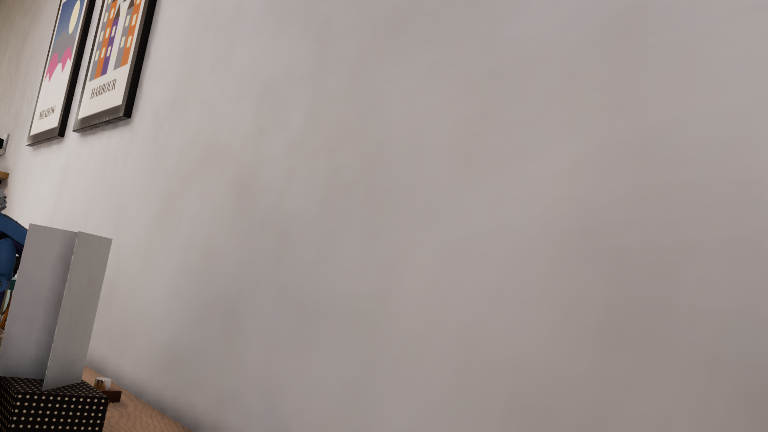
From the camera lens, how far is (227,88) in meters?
1.22

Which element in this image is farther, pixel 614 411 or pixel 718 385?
pixel 614 411

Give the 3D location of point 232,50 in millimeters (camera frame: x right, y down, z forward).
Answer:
(-258, -282, 1236)

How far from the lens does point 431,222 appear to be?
73.7 cm

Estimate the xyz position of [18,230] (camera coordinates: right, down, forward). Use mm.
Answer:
(-465, 18, 923)

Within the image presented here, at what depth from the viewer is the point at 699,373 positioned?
489mm

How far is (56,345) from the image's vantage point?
81.7 centimetres

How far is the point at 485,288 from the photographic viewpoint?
660mm

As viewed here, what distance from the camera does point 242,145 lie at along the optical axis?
1.13 meters

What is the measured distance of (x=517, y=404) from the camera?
60.3 centimetres

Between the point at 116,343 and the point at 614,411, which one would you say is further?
the point at 116,343

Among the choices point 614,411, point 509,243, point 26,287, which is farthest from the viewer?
point 26,287

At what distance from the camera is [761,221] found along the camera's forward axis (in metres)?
0.48

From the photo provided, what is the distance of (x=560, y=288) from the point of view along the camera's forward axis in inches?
23.39

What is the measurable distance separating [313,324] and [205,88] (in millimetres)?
606

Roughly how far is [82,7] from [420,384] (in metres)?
1.88

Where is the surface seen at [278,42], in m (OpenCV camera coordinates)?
(-0.160, -0.263, 1.103)

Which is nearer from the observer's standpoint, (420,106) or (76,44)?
(420,106)

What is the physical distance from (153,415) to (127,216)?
0.51 metres

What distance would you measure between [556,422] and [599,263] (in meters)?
0.13

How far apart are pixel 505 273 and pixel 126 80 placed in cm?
124.9

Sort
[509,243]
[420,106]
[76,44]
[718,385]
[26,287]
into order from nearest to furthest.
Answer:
1. [718,385]
2. [509,243]
3. [420,106]
4. [26,287]
5. [76,44]

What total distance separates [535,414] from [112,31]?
159.1cm
